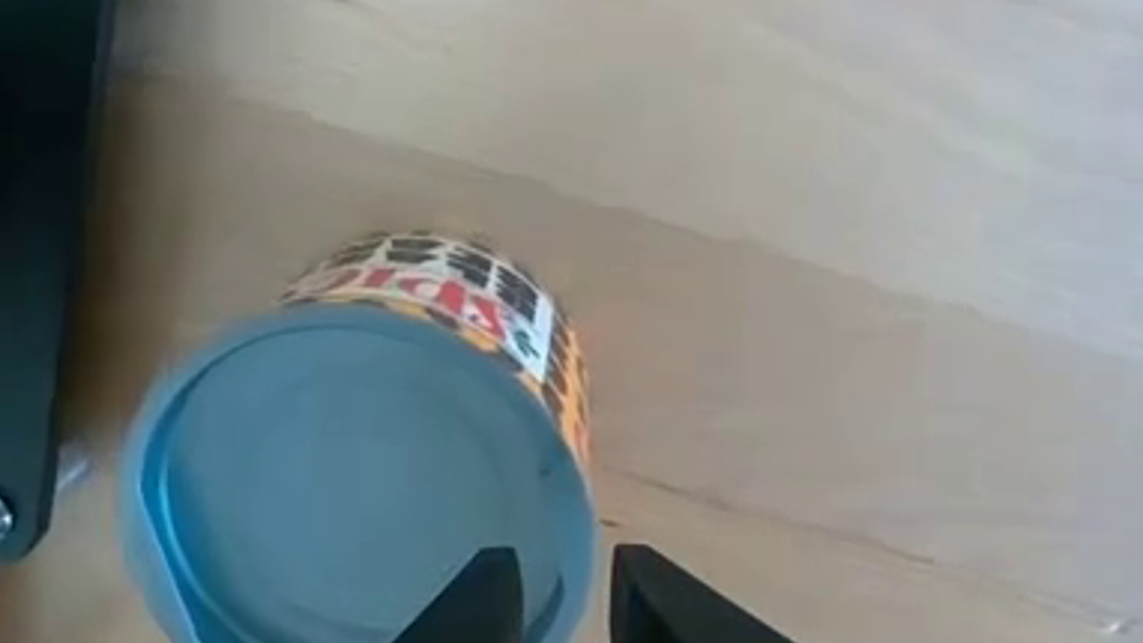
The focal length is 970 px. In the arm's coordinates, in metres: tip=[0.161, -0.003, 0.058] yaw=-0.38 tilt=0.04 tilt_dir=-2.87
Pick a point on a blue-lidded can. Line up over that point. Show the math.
Blue-lidded can: pixel (351, 512)
Where the gripper would land: (545, 521)
Gap right in the image ≈ -0.026 m
Gap up in the image ≈ -0.002 m
Image right, in the arm's axes = (cos(yaw), sin(yaw)) = (cos(-0.38), sin(-0.38)) = (0.929, -0.371)
Image up, in the arm's axes = (-sin(yaw), cos(yaw)) = (0.371, 0.929)
Move = gap right × image right + gap up × image up = -0.026 × (0.929, -0.371) + (-0.002) × (0.371, 0.929) = (-0.025, 0.008) m
Target = tip + move = (0.161, -0.003) + (-0.025, 0.008) = (0.136, 0.005) m
Distance to move = √((-0.025)² + 0.008²) = 0.026 m
Already lined up (within 0.02 m)? 0.026 ≥ 0.02, so no
